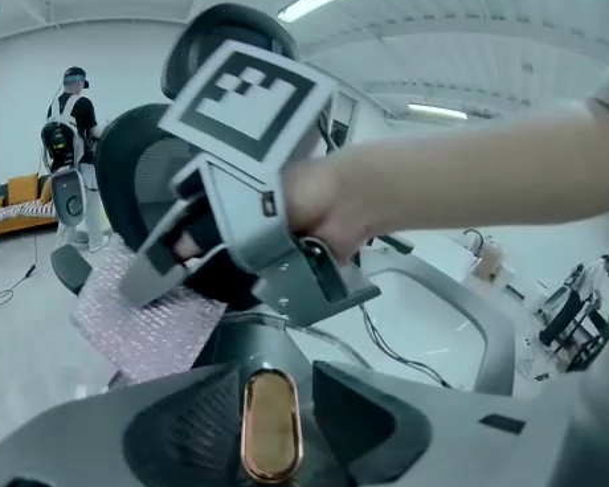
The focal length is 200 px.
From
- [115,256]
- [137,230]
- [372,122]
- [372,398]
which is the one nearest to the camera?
[372,398]

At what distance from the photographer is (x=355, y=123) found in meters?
4.456

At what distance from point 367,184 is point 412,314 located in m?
0.380

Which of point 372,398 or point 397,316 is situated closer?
point 372,398

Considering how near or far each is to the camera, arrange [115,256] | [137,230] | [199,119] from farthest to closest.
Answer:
[137,230], [115,256], [199,119]

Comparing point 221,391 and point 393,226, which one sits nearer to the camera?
point 221,391

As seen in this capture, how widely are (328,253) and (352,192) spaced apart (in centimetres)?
3.9

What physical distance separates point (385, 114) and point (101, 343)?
6247 millimetres

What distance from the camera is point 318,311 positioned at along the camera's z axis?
126 mm

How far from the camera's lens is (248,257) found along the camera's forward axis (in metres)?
0.105

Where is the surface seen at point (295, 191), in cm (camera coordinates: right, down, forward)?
(-0.5, -3.1, 11.6)

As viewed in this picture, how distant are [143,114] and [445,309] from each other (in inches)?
25.74

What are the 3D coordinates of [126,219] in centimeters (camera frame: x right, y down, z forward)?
(-21.4, -3.6, 18.7)

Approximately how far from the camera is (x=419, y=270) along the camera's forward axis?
58.1 cm

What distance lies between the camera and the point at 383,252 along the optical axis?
628 mm

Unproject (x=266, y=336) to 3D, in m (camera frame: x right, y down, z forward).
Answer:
(-0.045, 0.117, 0.228)

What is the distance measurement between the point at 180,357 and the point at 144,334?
1.33 inches

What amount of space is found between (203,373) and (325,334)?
0.711 feet

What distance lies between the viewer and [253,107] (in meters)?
0.099

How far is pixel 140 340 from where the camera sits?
10.8 centimetres

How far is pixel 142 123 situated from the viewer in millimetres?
150

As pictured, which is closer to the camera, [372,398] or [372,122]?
[372,398]

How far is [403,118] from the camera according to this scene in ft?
15.411
